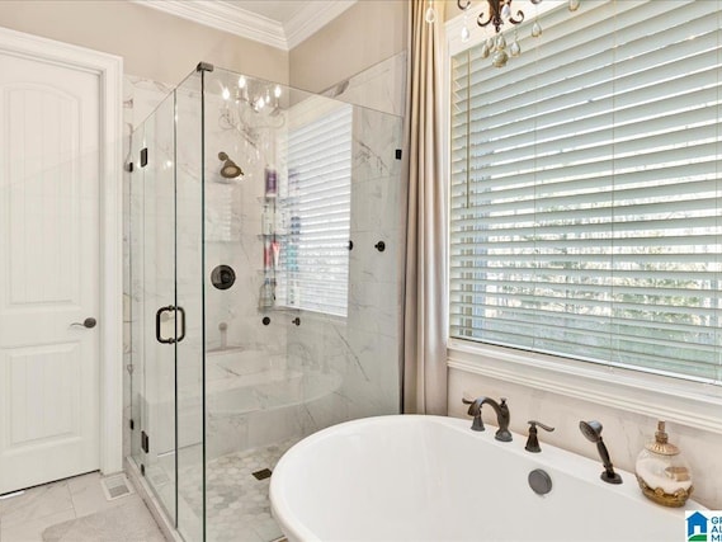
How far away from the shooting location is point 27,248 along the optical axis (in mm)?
2386

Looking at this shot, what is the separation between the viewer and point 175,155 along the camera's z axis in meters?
1.94

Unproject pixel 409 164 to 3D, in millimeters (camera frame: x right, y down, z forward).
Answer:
(224, -495, 2078)

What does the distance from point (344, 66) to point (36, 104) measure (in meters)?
1.70

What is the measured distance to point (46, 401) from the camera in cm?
246

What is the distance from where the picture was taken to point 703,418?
1.31 m

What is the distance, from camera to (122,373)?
2.60m

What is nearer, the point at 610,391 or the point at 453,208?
the point at 610,391

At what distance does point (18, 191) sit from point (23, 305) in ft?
1.99

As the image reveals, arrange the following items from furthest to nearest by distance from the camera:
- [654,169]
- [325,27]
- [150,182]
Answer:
1. [325,27]
2. [150,182]
3. [654,169]

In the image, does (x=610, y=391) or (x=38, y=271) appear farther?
(x=38, y=271)

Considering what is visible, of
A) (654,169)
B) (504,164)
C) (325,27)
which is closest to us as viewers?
(654,169)

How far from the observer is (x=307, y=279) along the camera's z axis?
2156 millimetres

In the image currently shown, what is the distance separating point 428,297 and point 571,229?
0.65m

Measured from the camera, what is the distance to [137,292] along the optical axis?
2537mm

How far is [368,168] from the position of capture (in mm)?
2236

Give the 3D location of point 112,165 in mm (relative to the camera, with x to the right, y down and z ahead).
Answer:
(-1420, -602, 2552)

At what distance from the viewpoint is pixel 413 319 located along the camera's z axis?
2053mm

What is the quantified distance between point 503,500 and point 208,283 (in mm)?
1379

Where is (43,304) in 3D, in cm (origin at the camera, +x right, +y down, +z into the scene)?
(-173, 18, 244)

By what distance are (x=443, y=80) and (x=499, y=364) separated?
1275 mm

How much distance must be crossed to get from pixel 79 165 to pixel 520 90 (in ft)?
7.68

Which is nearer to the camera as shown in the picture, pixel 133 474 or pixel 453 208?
pixel 453 208
